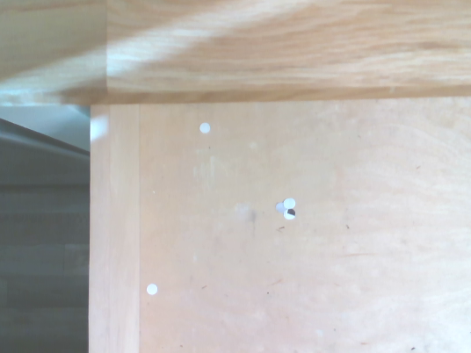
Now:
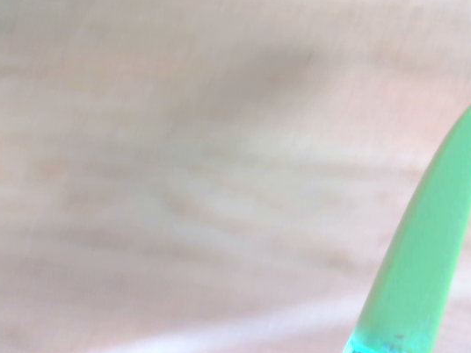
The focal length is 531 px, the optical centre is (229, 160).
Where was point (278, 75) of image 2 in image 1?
out of view
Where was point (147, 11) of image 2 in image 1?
out of view
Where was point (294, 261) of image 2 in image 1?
out of view
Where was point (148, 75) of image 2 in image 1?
out of view
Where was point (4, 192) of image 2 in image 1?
out of view
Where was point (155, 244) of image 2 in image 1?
out of view
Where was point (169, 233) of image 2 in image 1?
out of view
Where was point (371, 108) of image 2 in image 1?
out of view
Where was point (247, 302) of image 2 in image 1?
out of view
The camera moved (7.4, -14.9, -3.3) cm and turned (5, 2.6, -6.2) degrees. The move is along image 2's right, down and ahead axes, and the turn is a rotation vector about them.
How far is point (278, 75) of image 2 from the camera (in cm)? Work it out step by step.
In image 1: out of view, so can't triangulate
Depth by eye ~ 27.3 cm
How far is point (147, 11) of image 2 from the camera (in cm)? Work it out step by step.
In image 1: out of view, so can't triangulate
Depth by eye ~ 27.7 cm
